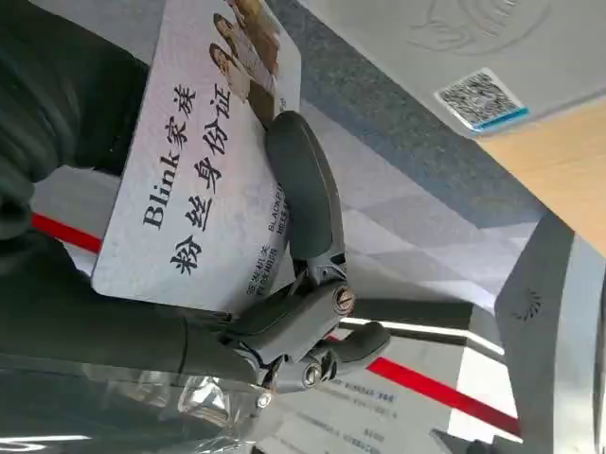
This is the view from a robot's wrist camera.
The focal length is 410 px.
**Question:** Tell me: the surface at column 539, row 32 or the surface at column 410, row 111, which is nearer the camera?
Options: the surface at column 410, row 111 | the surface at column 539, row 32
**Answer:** the surface at column 539, row 32

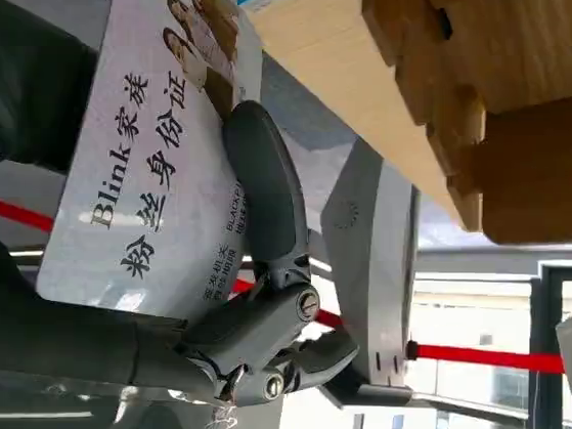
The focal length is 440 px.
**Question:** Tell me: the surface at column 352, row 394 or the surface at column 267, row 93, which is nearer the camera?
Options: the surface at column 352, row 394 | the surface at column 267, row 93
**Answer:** the surface at column 352, row 394

